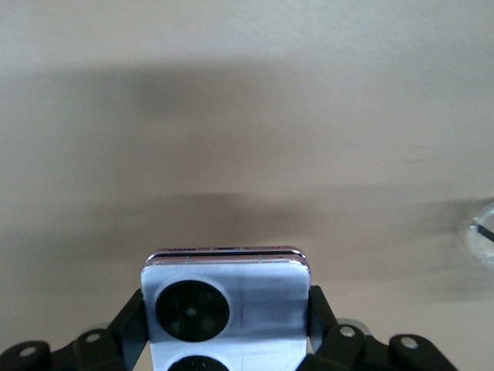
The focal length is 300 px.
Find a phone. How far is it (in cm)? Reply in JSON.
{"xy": [227, 307], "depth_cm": 12.5}
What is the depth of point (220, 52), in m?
0.19
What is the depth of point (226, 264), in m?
0.12
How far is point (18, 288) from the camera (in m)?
0.26
